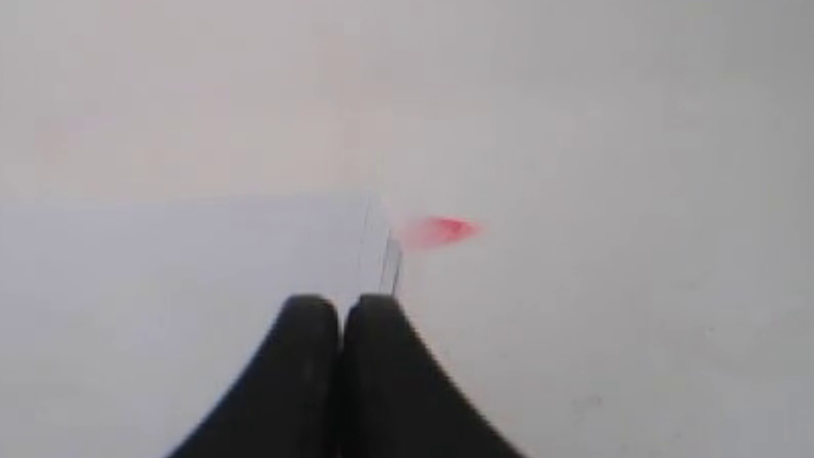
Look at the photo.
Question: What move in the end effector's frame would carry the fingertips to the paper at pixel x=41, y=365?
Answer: Move the gripper 12.1 centimeters left, 16.8 centimeters down and 27.4 centimeters forward.

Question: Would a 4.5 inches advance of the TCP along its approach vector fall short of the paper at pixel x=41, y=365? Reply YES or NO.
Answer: YES.

